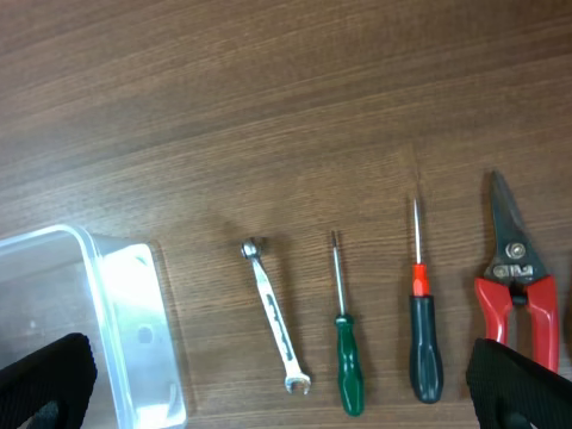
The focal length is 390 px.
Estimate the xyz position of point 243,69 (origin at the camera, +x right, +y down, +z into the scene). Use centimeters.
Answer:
(-3.7, -12.6, 33.4)

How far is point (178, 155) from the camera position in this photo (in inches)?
13.38

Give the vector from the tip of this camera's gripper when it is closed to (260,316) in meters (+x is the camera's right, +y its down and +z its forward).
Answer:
(-0.019, 0.049, 0.221)

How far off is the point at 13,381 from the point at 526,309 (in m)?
0.310

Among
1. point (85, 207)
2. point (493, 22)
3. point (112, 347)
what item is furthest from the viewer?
point (85, 207)

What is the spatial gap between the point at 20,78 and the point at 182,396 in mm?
344

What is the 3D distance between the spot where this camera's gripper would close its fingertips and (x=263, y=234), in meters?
0.227

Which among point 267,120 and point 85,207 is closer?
point 267,120

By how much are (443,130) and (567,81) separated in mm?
94

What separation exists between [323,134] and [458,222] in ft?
0.410

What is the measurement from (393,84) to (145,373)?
31.9 centimetres

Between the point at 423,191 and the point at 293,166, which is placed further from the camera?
the point at 293,166

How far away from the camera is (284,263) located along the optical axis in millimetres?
316

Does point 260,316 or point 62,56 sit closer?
point 260,316

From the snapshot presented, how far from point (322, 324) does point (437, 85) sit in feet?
0.687

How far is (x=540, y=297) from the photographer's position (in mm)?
265

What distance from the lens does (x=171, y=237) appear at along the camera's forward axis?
1.101 feet

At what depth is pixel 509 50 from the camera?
11.65 inches

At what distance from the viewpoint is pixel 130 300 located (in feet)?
1.110

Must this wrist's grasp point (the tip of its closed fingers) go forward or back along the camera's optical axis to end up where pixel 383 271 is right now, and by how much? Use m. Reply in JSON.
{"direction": "forward", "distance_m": 0.206}

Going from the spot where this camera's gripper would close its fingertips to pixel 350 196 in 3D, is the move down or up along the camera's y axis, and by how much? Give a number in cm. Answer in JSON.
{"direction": "up", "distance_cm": 4.9}

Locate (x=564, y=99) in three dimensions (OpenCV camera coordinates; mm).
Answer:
(206, -85, 287)

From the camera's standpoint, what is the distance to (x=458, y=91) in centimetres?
30.1

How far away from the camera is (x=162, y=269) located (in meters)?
0.335

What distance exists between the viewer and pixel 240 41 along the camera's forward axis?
33.7 cm

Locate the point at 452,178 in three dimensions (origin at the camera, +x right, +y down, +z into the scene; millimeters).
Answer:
(127, -28, 297)

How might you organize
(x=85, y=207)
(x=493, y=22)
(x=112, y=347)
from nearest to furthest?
1. (x=112, y=347)
2. (x=493, y=22)
3. (x=85, y=207)
